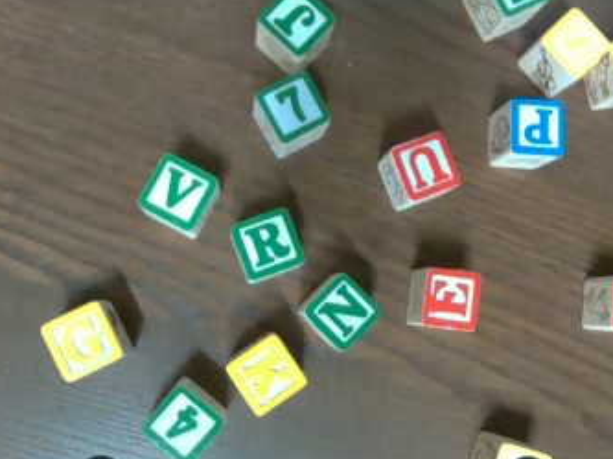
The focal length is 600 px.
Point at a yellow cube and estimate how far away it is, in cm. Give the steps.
Pixel: (85, 336)
Edge pixels: (52, 356), (119, 322)
Size in pixels = √((119 − 52)² + (356 − 322)²) = 75 px
Physical size ≈ 3.4 cm
Depth = focal length × physical size ÷ size in pixels = 600 × 3.4 ÷ 75 = 27.2 cm
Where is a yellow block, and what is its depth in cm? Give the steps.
Pixel: (575, 41)
Edge pixels: (555, 23), (596, 64)
Size in pixels = √((596 − 555)² + (64 − 23)²) = 58 px
Physical size ≈ 3.1 cm
Depth = focal length × physical size ÷ size in pixels = 600 × 3.1 ÷ 58 = 32.1 cm
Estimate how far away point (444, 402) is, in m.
0.335
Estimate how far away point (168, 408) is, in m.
0.288
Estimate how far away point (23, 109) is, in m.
0.316
